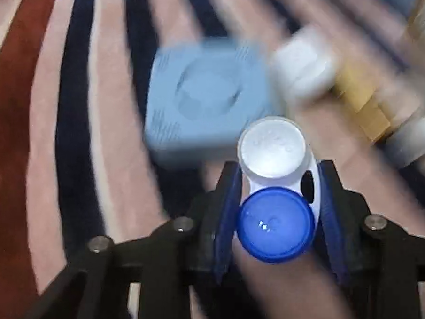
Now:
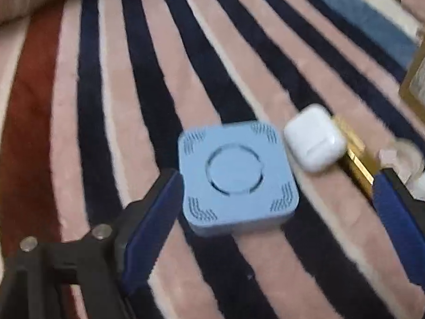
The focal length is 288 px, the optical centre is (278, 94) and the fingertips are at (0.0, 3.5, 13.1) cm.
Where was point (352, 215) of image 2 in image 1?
[346, 152]
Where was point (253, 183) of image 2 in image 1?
[226, 99]
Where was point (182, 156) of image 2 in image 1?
[155, 71]
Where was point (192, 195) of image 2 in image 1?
[158, 110]
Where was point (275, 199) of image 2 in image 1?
[249, 119]
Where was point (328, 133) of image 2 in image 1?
[318, 61]
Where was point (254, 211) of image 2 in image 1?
[224, 132]
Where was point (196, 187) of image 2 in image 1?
[163, 102]
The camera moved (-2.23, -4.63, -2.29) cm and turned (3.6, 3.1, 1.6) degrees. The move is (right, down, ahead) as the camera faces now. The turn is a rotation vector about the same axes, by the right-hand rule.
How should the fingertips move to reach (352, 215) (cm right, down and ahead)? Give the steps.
In image 1: (346, 152)
Lens distortion: too large to triangulate
Depth by eye ~ 20.7 cm
Right of the camera ~ 5.8 cm
Down from the camera ~ 9.5 cm
From the fingertips = (right, down, depth) - fingertips = (5.8, 9.5, 20.7) - (0.0, 3.5, 13.1) = (5.8, 6.0, 7.6) cm
Between the fingers? no
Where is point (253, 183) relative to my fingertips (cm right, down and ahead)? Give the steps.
In image 1: (226, 99)
Lens distortion: small
Without the rotation = (226, 99) rotated by (-3.6, -3.1, -1.6) degrees = (210, 119)
Parallax in y = 119 - 183 = -64 px
Pixels from centre = 119 - 94 = 25 px
Depth = (focal length * move down - pixels from centre * move ahead) / parallax = (288 * (-4.63) - 25 * (-2.29)) / (-64) = (-1333.44 - (-57.25)) / (-64) = -1276.19 / (-64) = 19.9 cm
Right of the camera ~ -1.8 cm
Down from the camera ~ 6.3 cm
From the fingertips = (right, down, depth) - fingertips = (-1.8, 6.3, 19.9) - (0.0, 3.5, 13.1) = (-1.8, 2.8, 6.8) cm
Between the fingers? no
